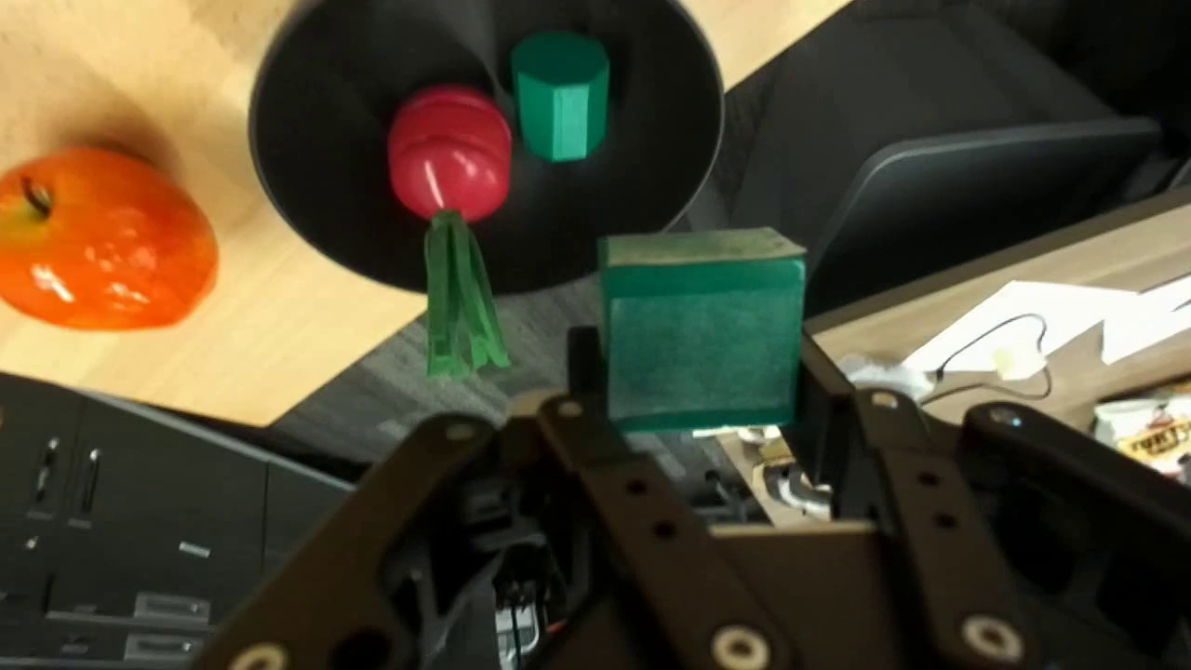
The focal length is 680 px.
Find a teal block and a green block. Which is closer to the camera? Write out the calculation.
Teal block: pixel (702, 341), depth ≈ 14.9 cm
Green block: pixel (560, 102), depth ≈ 27.5 cm
Comparison: 14.9 < 27.5
Closer to the camera: teal block
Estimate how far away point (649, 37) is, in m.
0.258
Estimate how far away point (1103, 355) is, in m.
1.115
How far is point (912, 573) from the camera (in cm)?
7.8
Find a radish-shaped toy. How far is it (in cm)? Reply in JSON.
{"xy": [450, 154], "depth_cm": 27.4}
